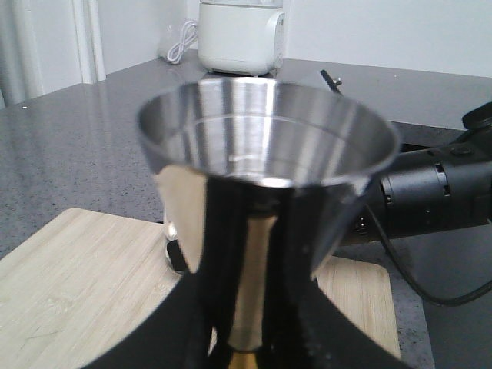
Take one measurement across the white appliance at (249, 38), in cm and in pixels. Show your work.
Actual size ≈ 21.5 cm
Edge pixels: (198, 38), (283, 38)
Apparent size = 283 − 198 = 85 px
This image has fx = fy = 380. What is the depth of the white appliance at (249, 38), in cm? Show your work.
Distance = focal length × actual size ÷ apparent size = 380 × 21.5 ÷ 85 = 96.1 cm
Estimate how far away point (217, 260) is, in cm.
6.9
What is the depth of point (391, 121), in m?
0.698
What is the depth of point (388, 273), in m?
0.315
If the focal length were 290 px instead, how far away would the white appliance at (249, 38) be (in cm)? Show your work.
Distance = focal length × actual size ÷ apparent size = 290 × 21.5 ÷ 85 = 73.4 cm
